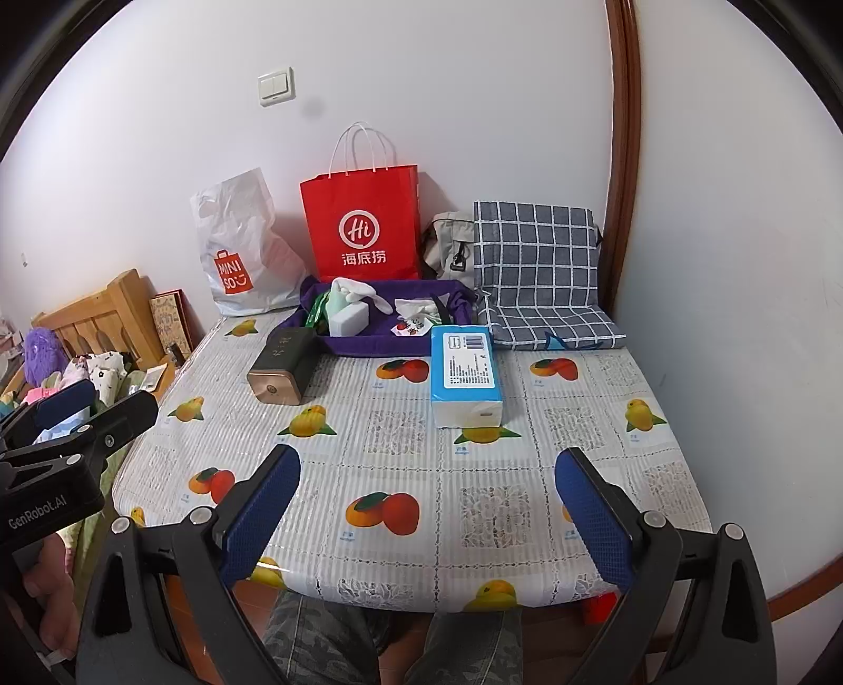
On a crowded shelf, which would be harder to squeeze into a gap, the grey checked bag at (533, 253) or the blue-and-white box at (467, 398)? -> the grey checked bag
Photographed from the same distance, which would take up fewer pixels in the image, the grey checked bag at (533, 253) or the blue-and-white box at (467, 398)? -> the blue-and-white box
